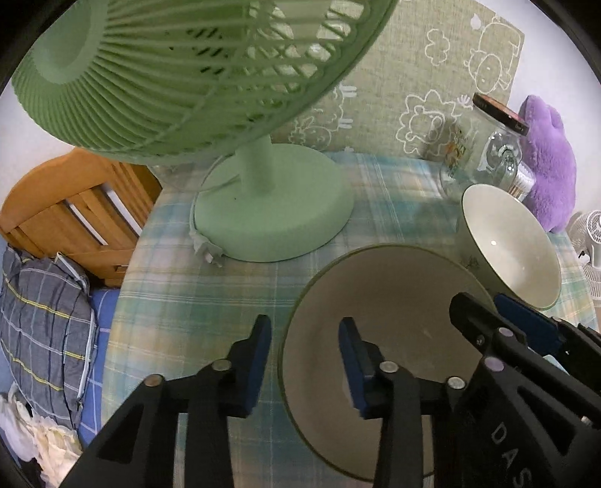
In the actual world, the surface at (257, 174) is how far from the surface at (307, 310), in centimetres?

14 centimeters

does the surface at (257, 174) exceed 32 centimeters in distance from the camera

Nope

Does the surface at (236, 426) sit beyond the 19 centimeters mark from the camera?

Nope

